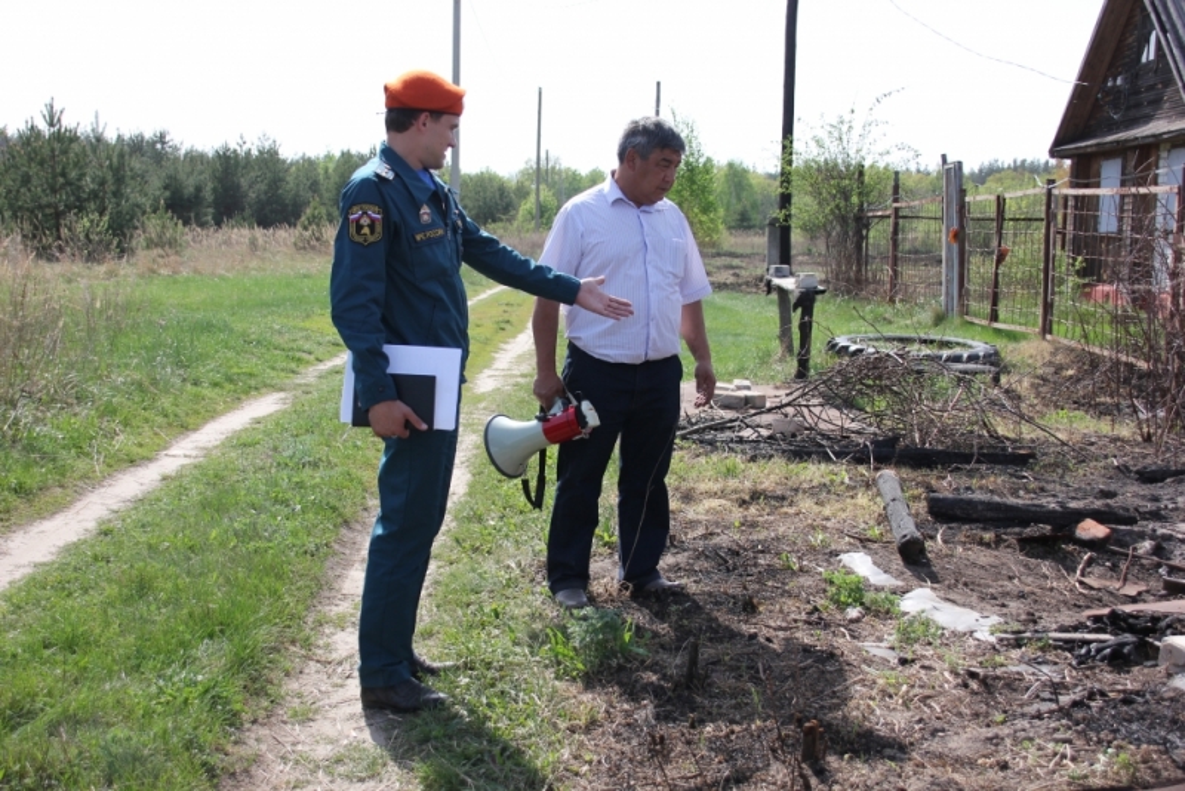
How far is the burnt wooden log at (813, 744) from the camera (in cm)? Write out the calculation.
Opposite edges: (814, 719), (812, 763)
Real size ≈ 13.0 cm
Size in pixels = sqrt((814 - 812)^2 + (763 - 719)^2) = 44 px
Focal length ≈ 1040 px
Distance = focal length * real size / size in pixels = 1040 * 13.0 / 44 = 307.3 cm
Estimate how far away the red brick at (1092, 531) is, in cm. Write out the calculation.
Opposite edges: (1073, 532), (1112, 532)
Real size ≈ 19.3 cm
Size in pixels = 1112 - 1073 = 39 px
Distance = focal length * real size / size in pixels = 1040 * 19.3 / 39 = 514.7 cm
